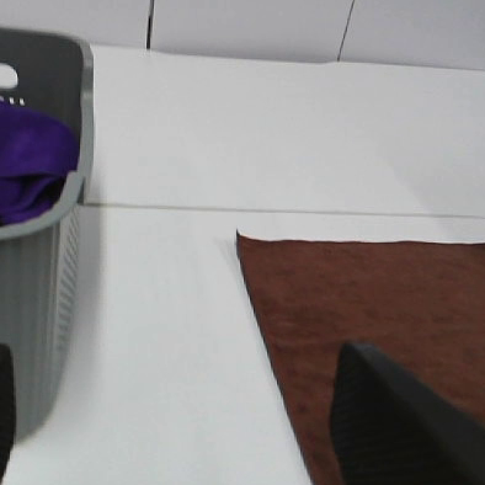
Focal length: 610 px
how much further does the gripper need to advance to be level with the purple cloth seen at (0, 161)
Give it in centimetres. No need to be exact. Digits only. 42
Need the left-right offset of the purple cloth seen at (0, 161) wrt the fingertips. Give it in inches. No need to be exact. 6 left
